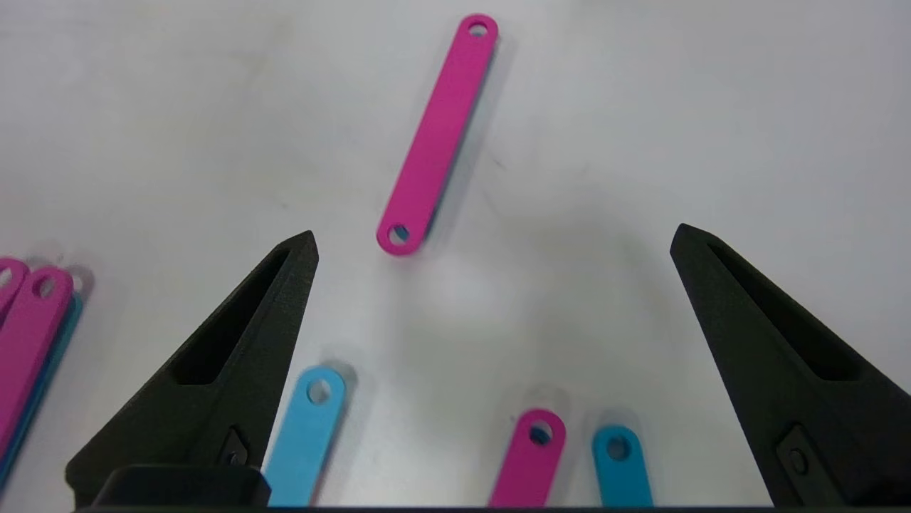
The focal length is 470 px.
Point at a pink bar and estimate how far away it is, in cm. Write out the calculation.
Pixel: (422, 177)
Edge pixels: (418, 127), (459, 143)
Size in the image = sqrt((459 - 418)^2 + (143 - 127)^2) = 44 px
Real size: about 2.0 cm
Depth = focal length * real size / size in the image = 470 * 2.0 / 44 = 21.4 cm
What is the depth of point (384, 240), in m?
0.197
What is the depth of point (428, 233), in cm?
21.1
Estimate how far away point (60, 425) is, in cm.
19.0
